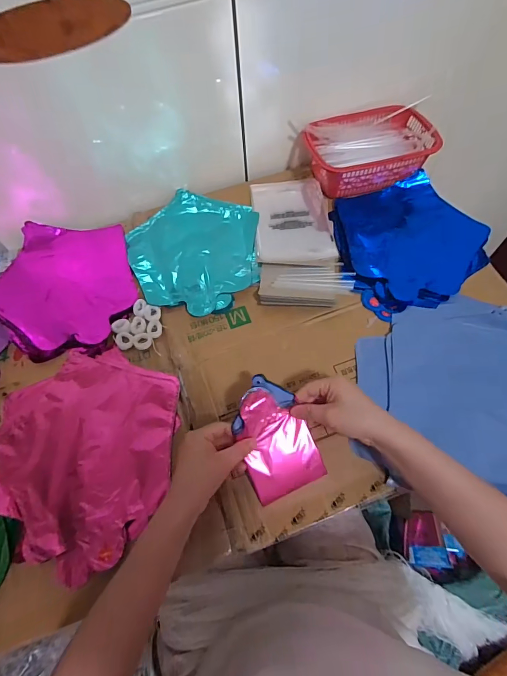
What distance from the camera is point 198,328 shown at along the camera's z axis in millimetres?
535

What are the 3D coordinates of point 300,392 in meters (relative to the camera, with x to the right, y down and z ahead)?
(0.056, 0.066, 0.437)

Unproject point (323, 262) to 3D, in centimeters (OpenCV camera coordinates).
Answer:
(11.1, -11.9, 57.0)

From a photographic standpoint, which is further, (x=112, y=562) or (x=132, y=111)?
(x=132, y=111)

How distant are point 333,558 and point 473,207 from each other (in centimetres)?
127.8

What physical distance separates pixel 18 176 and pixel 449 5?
2.351 feet

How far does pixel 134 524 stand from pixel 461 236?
647 millimetres

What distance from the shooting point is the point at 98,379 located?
0.500 metres

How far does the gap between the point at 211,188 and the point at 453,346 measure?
50.6cm

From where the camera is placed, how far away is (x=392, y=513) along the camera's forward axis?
27.50 inches

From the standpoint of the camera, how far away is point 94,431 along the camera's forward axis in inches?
18.64

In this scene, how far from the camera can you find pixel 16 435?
0.468m

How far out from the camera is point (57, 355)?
1.740ft

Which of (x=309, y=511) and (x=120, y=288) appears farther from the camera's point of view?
(x=120, y=288)

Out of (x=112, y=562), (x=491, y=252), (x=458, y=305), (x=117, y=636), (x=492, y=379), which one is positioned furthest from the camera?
(x=491, y=252)

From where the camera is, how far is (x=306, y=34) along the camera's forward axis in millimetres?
531

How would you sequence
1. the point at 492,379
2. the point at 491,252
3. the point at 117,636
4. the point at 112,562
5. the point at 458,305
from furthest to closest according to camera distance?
the point at 491,252
the point at 458,305
the point at 492,379
the point at 112,562
the point at 117,636

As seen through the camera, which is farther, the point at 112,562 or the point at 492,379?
the point at 492,379

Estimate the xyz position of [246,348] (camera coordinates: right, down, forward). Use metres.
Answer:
(-0.011, 0.015, 0.524)

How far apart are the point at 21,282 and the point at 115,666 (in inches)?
21.12

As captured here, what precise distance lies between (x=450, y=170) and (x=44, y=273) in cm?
133.2

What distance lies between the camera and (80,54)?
18.81 inches

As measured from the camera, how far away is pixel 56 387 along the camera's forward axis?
49.9 cm
